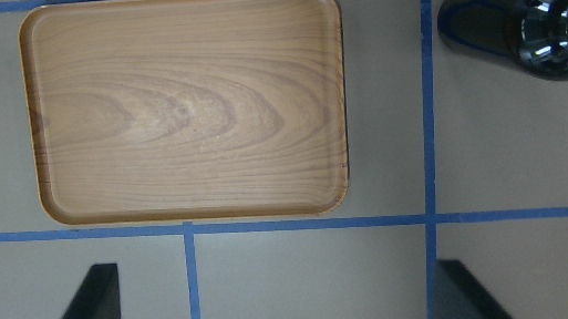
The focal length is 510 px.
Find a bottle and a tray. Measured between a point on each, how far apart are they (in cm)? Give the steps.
Bottle: pixel (529, 21), depth ≈ 32.1 cm
Tray: pixel (185, 106), depth ≈ 50.6 cm
Offset in the image plane ≈ 24.2 cm
Depth offset = 50.6 - 32.1 = 18.5 cm
Distance = sqrt(offset in the image plane^2 + depth offset^2) = sqrt(24.2^2 + 18.5^2) = 30.5 cm
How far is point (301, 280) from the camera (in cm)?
52.7
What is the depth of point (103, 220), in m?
0.53
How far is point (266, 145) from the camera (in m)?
0.51
